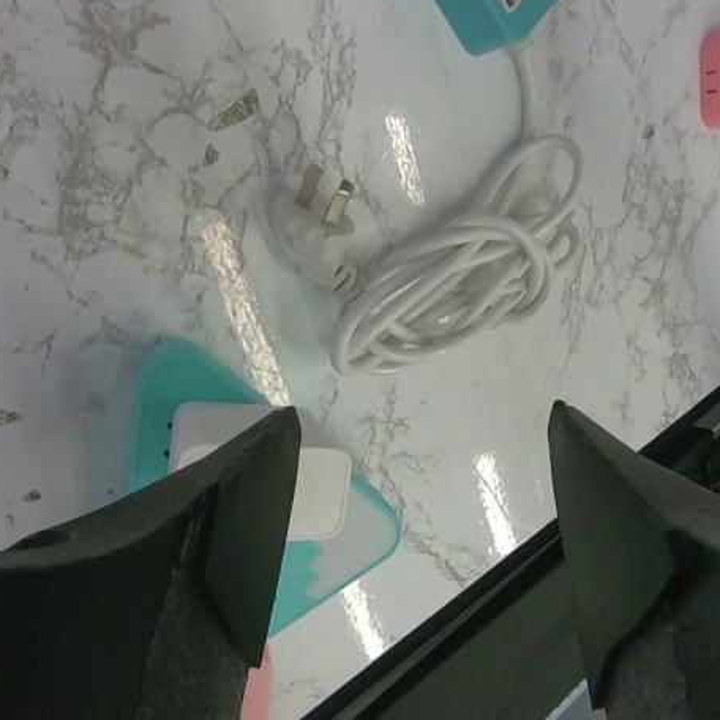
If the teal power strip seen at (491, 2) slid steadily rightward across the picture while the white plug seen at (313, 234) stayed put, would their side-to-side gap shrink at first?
No
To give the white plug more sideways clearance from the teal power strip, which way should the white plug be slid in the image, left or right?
Left
